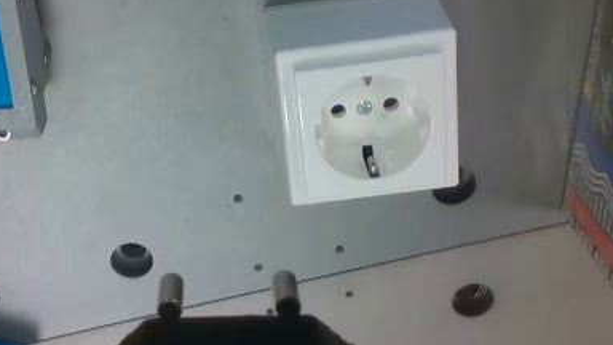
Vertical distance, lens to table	13.7 inches
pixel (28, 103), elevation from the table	1.6 inches
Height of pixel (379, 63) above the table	2.1 inches
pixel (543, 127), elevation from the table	0.0 inches
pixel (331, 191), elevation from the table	2.0 inches
